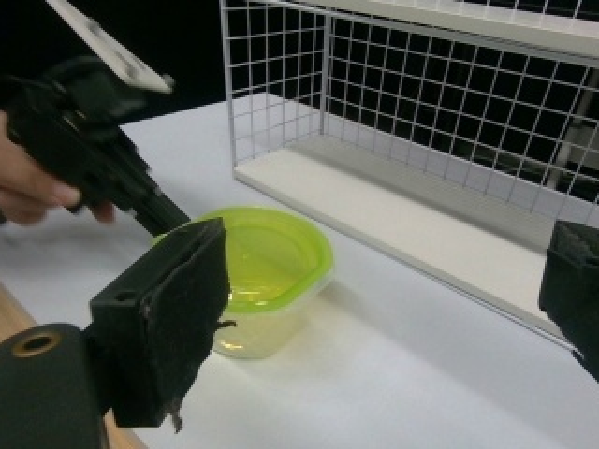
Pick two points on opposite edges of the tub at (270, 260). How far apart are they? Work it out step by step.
Real size ≈ 10.2 cm
Opposite edges: (258, 206), (281, 346)
Size in the image = √((281 − 258)² + (346 − 206)²) = 142 px
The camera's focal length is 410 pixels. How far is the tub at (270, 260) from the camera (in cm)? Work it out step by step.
Distance = focal length × real size ÷ size in the image = 410 × 10.2 ÷ 142 = 29.5 cm
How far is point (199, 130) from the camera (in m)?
0.58
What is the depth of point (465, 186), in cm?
46.6
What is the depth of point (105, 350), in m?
0.06
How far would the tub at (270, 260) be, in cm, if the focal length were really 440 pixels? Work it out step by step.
Distance = focal length × real size ÷ size in the image = 440 × 10.2 ÷ 142 = 31.6 cm
